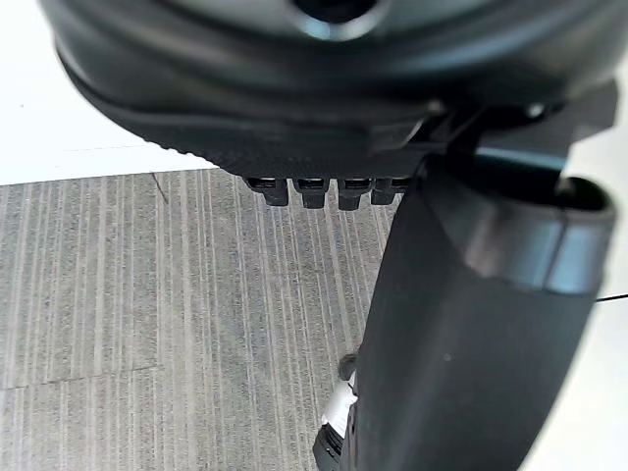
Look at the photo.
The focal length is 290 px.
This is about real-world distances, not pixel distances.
[INFO] distance between the spot at pixel 96,448 and the spot at pixel 145,283: 291 mm
[INFO] the spot at pixel 96,448 camera depth: 503 mm
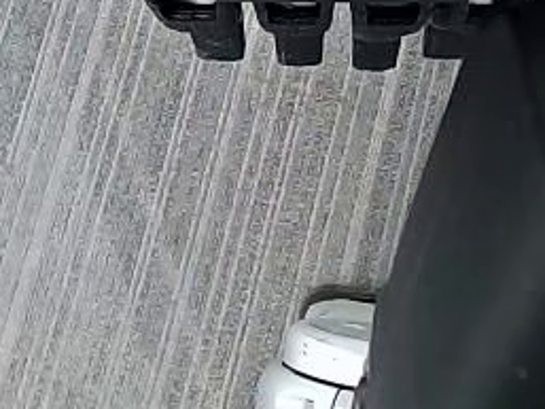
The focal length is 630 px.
[INFO] distance between the spot at pixel 96,257 and the spot at pixel 302,143: 235 mm
[INFO] the spot at pixel 145,208 camera depth: 656 mm
